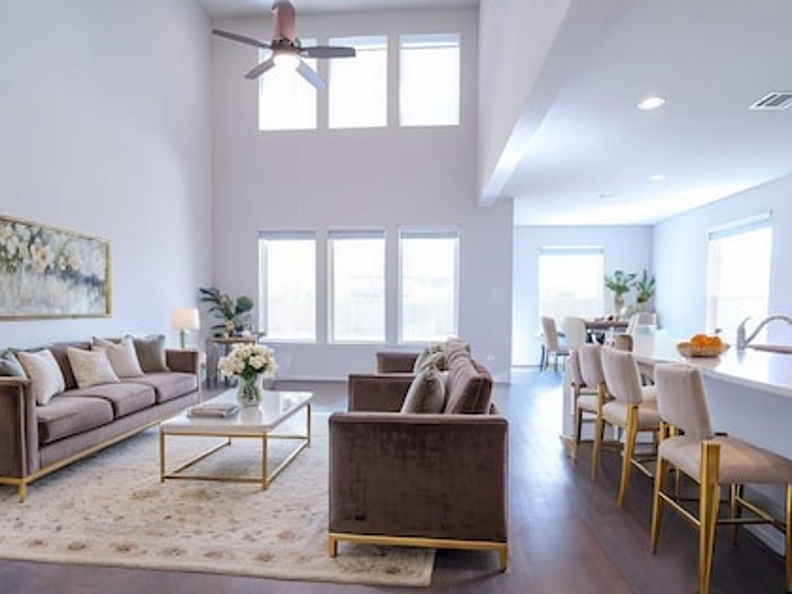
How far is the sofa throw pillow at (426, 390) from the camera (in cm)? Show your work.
Opposite edges: (426, 367), (426, 414)
True size ≈ 24.0 cm
Size in the image = 414 − 367 = 47 px
Focal length ≈ 500 px
Depth = focal length × true size ÷ size in the image = 500 × 24.0 ÷ 47 = 255.3 cm
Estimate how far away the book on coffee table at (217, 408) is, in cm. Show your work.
Opposite edges: (189, 408), (239, 410)
True size ≈ 34.1 cm
Size in the image = √((239 − 189)² + (410 − 408)²) = 50 px
Depth = focal length × true size ÷ size in the image = 500 × 34.1 ÷ 50 = 341.0 cm
